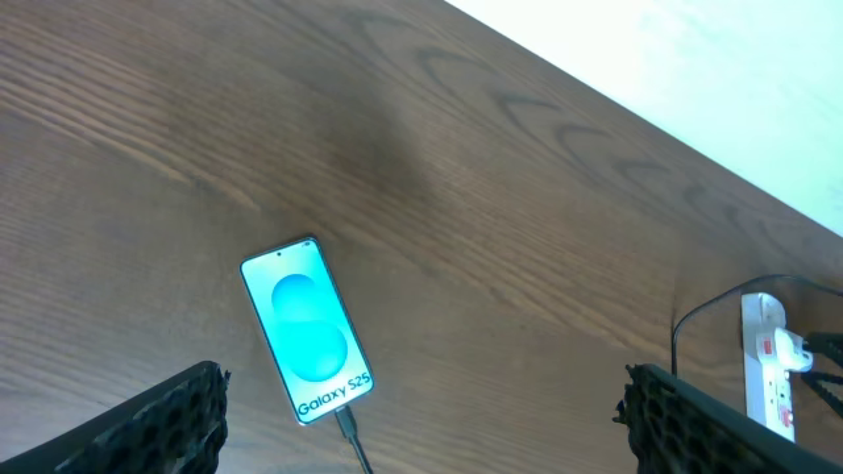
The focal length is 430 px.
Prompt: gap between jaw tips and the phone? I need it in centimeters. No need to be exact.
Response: 29 cm.

